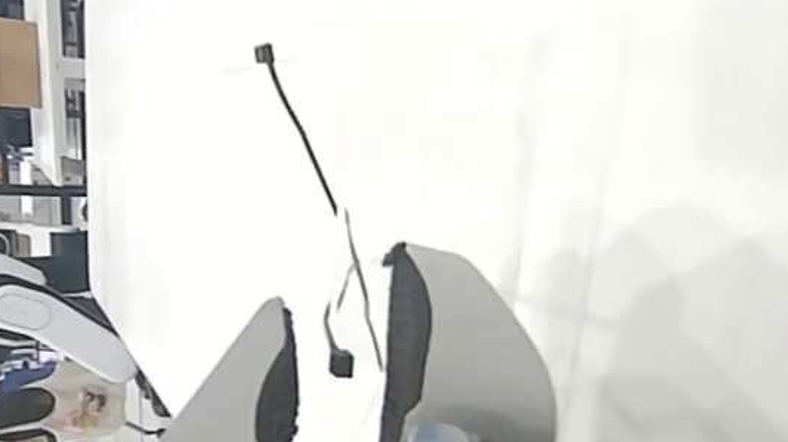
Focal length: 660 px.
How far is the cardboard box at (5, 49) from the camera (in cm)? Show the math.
Actual span: about 22.8 cm
Edge pixels: (4, 18), (9, 105)
Apparent span = sqrt((9 - 4)^2 + (105 - 18)^2) = 87 px
Distance = focal length * actual span / apparent span = 660 * 22.8 / 87 = 173.0 cm
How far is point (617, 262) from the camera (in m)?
0.13
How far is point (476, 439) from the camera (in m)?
0.09
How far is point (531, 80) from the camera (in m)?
0.14
